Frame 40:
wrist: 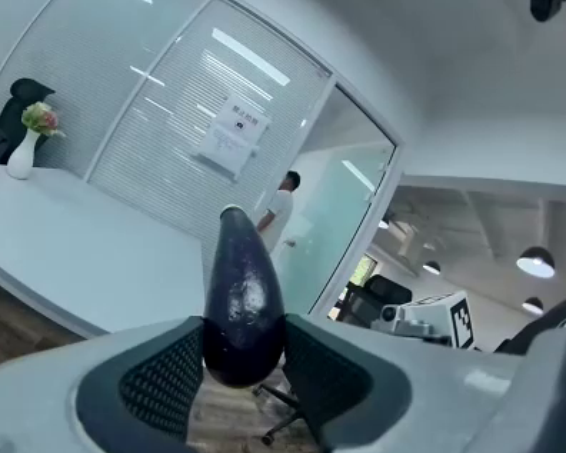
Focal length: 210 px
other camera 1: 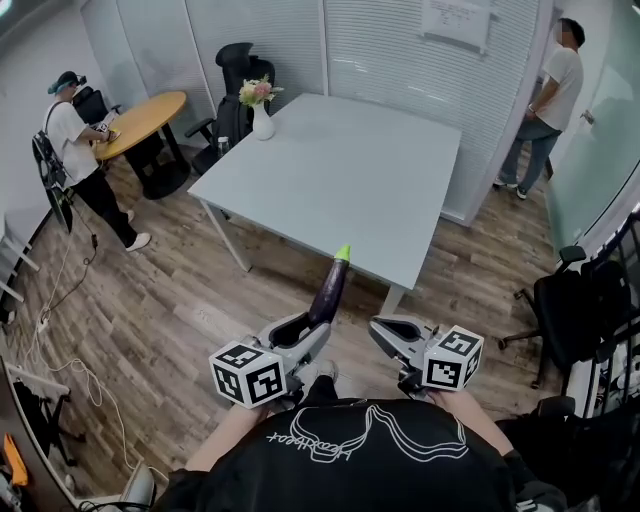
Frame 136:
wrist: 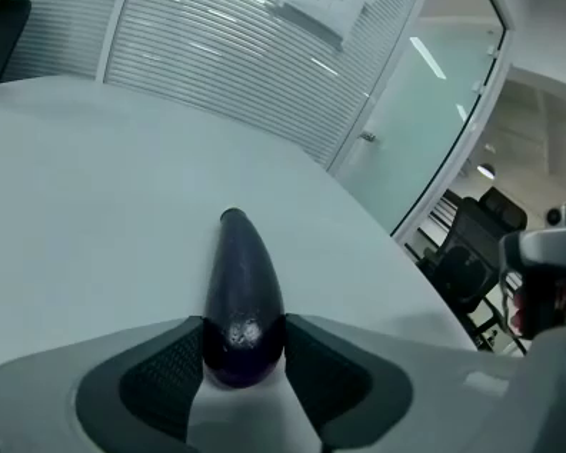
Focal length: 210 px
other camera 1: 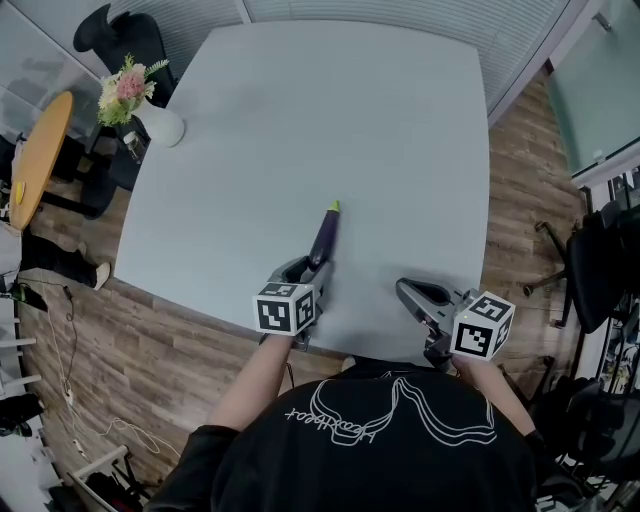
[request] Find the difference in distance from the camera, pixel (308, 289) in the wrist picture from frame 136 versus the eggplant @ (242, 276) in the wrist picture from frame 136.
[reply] 4.2 inches
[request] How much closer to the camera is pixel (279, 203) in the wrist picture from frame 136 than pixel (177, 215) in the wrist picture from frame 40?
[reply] 37.9 inches
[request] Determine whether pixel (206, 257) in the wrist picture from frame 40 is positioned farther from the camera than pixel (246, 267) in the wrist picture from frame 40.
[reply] Yes
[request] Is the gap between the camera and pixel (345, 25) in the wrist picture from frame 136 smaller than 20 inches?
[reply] No
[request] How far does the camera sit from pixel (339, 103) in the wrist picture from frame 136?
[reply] 36.2 inches
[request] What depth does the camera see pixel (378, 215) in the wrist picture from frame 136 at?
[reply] 74.2 inches
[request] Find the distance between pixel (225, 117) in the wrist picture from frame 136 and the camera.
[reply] 31.5 inches
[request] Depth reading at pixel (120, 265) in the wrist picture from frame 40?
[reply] 21.7 inches
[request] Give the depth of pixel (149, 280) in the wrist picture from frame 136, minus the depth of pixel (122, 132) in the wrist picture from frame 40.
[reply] -36.1 inches
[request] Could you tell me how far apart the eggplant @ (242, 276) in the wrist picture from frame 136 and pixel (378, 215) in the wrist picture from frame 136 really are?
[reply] 77.9 inches
